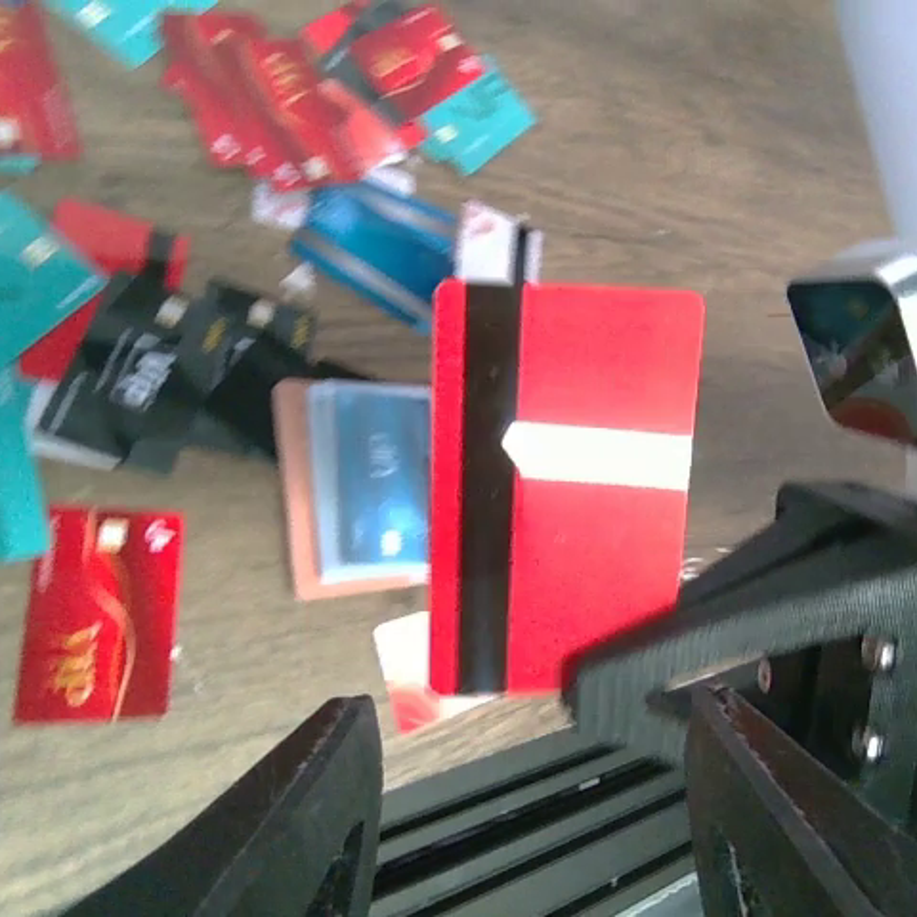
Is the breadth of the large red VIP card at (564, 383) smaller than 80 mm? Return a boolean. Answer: true
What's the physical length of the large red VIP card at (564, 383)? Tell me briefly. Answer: That's around 82 mm.
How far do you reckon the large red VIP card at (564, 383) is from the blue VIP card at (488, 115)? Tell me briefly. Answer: roughly 391 mm
